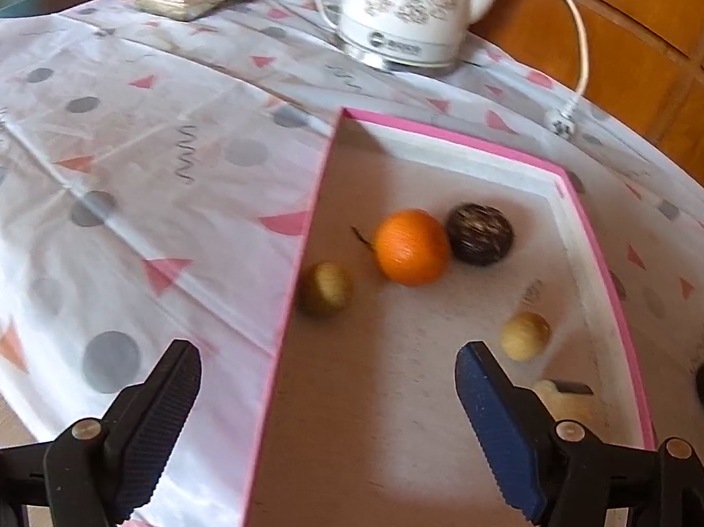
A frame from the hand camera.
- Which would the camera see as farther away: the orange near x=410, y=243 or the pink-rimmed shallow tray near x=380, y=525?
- The orange.
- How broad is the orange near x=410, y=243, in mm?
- 37 mm.
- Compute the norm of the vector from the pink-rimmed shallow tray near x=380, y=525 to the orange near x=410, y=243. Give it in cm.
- 13.0 cm.
